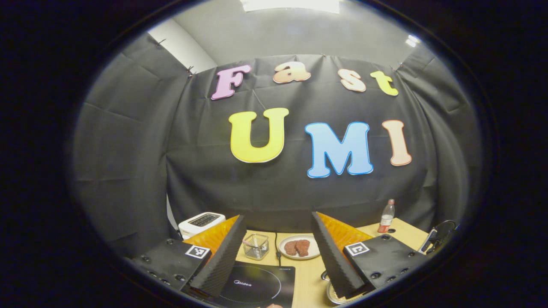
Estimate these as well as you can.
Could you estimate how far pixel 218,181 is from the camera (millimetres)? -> 730 mm
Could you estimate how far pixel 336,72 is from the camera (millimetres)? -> 736 mm
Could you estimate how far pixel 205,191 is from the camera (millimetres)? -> 734 mm
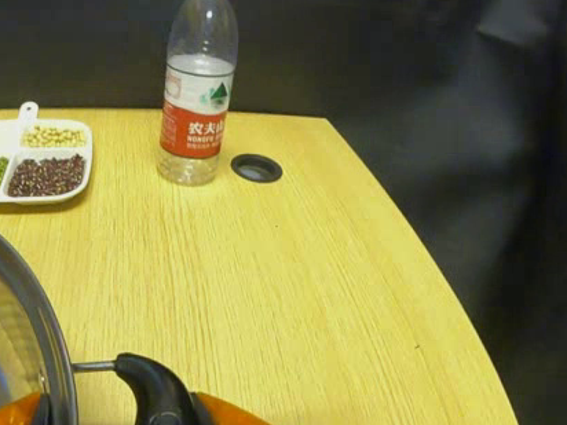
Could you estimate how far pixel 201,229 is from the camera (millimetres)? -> 366 mm
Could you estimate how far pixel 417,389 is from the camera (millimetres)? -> 277 mm
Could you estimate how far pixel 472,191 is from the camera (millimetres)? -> 657 mm
